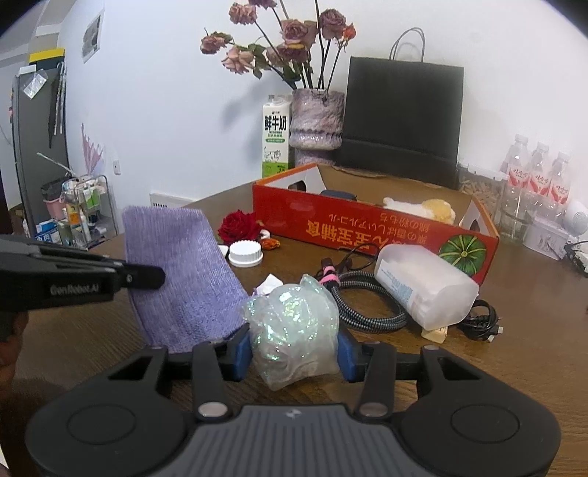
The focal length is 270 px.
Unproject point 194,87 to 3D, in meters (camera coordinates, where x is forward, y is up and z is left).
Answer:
(0.802, 0.653, 0.368)

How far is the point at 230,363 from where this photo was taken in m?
0.093

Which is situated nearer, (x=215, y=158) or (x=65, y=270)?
(x=65, y=270)

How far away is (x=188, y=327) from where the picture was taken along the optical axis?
0.632 feet

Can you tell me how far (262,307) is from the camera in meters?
0.129

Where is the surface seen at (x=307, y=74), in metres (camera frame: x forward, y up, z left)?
(0.499, 0.422, -0.027)

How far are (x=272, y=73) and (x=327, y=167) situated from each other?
0.407m

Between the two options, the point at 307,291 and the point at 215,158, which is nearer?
the point at 307,291

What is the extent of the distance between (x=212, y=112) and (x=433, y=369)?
990mm

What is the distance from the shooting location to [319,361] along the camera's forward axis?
0.391ft

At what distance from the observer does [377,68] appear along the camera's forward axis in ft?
1.456

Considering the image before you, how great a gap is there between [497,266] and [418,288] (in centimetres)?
24.6

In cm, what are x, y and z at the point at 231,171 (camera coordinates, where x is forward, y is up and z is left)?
(88.5, 32.2, 21.8)

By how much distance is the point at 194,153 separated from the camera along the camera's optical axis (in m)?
0.935

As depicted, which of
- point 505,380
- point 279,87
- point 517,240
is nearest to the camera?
point 505,380

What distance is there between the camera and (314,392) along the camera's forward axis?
0.172 meters

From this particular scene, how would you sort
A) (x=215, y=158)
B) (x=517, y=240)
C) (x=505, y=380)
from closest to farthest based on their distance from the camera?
(x=505, y=380)
(x=517, y=240)
(x=215, y=158)

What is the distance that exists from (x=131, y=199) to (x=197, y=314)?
147.5 centimetres

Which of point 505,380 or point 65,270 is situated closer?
point 65,270

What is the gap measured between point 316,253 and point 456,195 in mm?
306

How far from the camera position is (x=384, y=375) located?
73 millimetres

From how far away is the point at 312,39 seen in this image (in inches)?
16.10

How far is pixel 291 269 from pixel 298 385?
0.508ft
